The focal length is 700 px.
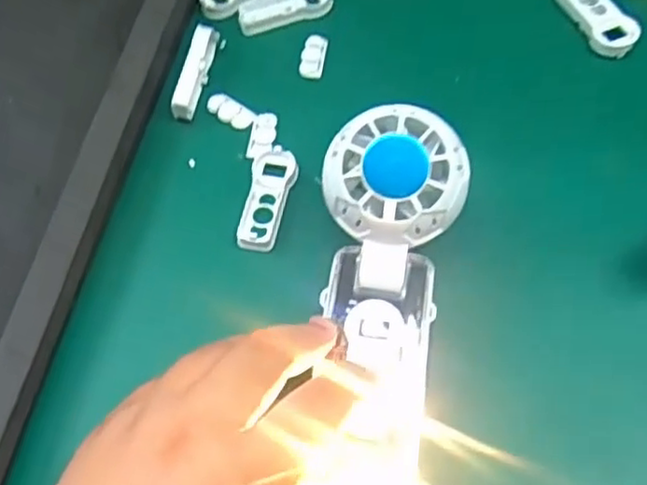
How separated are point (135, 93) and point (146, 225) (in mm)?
71

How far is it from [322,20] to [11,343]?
0.250 m

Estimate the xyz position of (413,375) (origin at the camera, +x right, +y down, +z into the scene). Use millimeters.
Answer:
(37, 55, 295)

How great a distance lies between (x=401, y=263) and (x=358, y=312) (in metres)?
0.032

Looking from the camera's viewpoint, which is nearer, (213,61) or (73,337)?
(73,337)

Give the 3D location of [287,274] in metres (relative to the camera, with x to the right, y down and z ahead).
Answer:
(-0.018, 0.016, 0.349)

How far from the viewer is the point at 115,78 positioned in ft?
1.237

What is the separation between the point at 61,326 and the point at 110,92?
0.128 metres

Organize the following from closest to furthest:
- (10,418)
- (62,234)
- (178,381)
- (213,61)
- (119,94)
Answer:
(178,381)
(10,418)
(62,234)
(119,94)
(213,61)

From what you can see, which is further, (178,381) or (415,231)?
(415,231)

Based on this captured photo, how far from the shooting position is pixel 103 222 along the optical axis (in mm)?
356

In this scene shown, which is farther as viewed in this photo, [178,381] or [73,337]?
[73,337]

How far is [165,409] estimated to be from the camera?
238 millimetres

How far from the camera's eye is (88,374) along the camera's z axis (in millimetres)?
327

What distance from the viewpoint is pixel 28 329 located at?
0.310m

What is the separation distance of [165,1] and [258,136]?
10.0 cm

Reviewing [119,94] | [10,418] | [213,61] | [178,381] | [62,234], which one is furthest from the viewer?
[213,61]

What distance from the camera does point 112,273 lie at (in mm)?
350

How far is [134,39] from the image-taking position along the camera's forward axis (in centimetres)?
38.9

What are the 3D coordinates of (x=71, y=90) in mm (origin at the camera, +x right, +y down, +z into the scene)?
(-139, -84, 382)

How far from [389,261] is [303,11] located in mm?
185

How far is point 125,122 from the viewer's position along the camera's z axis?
0.363 meters

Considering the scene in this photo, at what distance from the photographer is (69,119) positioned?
0.366 metres
